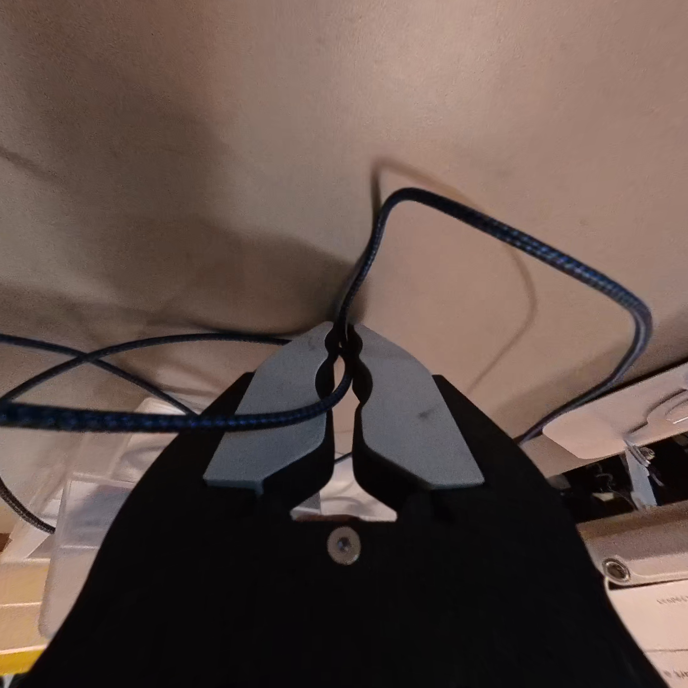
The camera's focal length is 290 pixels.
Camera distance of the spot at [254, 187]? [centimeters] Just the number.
9.8
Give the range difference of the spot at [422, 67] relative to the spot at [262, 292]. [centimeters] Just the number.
-4.9
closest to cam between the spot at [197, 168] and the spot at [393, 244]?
spot at [197, 168]
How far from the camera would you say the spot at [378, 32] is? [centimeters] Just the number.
7.4
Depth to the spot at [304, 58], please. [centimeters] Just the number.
7.6
